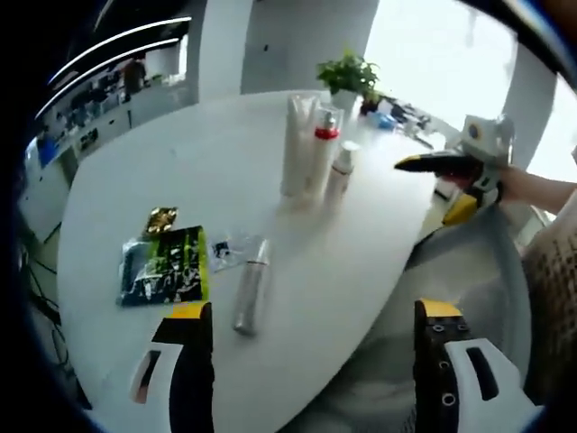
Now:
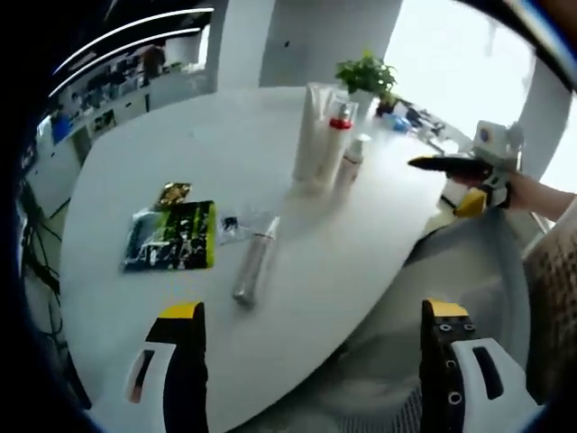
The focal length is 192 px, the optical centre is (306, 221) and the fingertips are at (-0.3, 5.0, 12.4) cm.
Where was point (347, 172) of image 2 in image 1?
[337, 184]
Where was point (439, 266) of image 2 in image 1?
[440, 269]
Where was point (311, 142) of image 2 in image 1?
[297, 154]
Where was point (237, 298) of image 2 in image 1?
[236, 329]
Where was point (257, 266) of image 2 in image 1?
[253, 295]
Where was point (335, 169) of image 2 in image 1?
[325, 180]
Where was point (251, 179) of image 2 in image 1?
[238, 198]
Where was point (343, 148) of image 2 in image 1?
[331, 158]
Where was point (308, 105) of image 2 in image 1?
[291, 116]
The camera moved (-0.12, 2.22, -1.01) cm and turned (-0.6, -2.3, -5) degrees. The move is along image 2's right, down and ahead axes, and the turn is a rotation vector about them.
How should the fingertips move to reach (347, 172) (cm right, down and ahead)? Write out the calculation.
Same point in image 1: (337, 184)
Lens distortion: too large to triangulate
Depth: about 29.4 cm
Right of the camera: about 6.5 cm
Down from the camera: about -7.8 cm
Offset = (right, down, depth) - fingertips = (6.5, -7.8, 29.4) - (-0.3, 5.0, 12.4) = (6.8, -12.8, 17.0) cm
Between the fingers? no
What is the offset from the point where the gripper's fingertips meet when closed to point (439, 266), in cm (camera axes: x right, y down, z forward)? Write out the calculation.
Same point in image 1: (440, 269)
Lens distortion: too large to triangulate
Depth: about 25.2 cm
Right of the camera: about 21.7 cm
Down from the camera: about 7.3 cm
Offset = (right, down, depth) - fingertips = (21.7, 7.3, 25.2) - (-0.3, 5.0, 12.4) = (22.0, 2.3, 12.8) cm
Between the fingers? no
